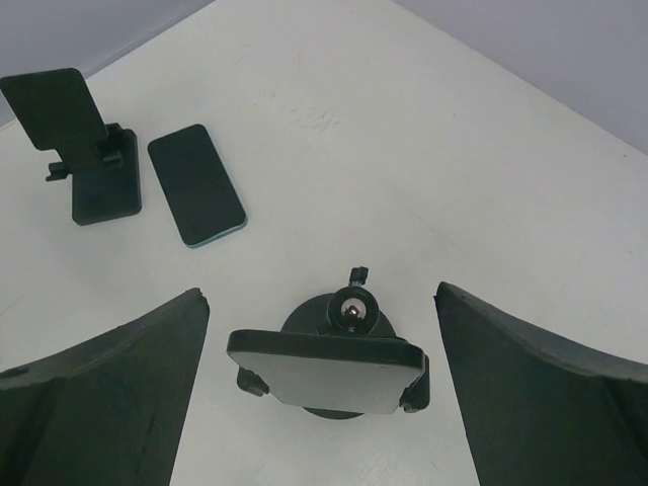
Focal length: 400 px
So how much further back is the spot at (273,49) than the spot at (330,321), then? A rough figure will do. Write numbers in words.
three hundred twelve millimetres

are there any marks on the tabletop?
yes, there are some faint scuffs and scratches on its pale surface.

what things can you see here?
two holders, a phone, gripper jaws, a table

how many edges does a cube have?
twelve edges

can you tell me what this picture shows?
it's a view from a gripper over a white table, with its two dark jaws on either side of a round-based holder, and a folding stand and a dark phone-like slab further back.

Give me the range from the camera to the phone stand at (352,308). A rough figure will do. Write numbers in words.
two hundred eight millimetres

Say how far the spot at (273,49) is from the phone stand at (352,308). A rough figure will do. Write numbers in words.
four hundred forty-five millimetres

